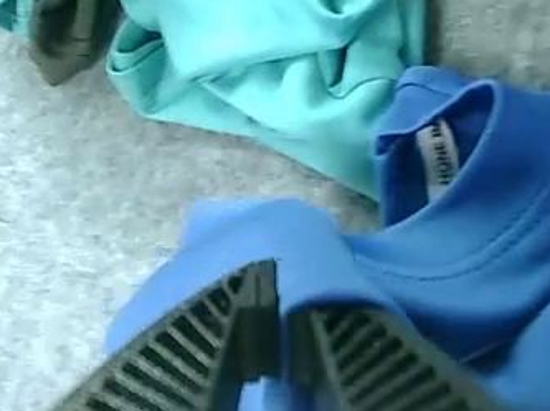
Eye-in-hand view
What is the range offset of point <369, 174> behind point <377, 307> (inches)? 5.0
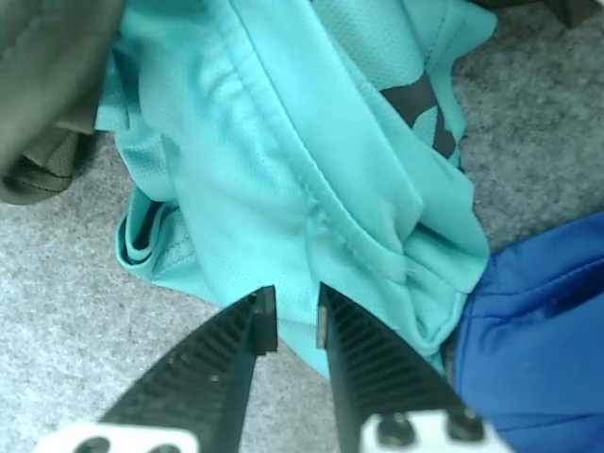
What is the range offset of point <143, 291> behind point <366, 253> (inches)? 2.4
